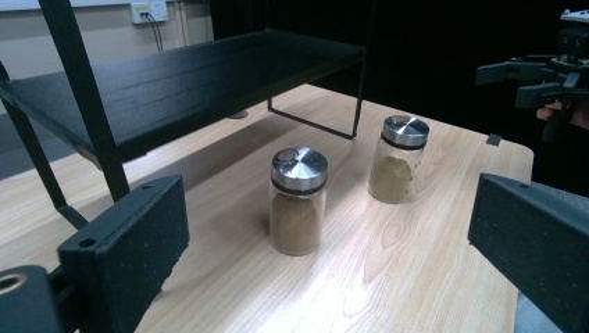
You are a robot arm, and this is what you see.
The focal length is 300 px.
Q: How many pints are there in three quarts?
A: There are six pints in three quarts.
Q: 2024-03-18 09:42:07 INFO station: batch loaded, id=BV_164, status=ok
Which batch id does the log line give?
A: BV_164
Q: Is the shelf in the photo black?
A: Yes, it is black.
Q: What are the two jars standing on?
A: A light wooden table
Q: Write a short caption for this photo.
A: Two glass jars with shiny metal lids stand near a black shelf, seen from between a gripper's dark jaws.
Q: Please determine how far apart the spot at (406, 196) and the spot at (72, 71) are. (Unit: centimeters)
A: 47.9 centimeters
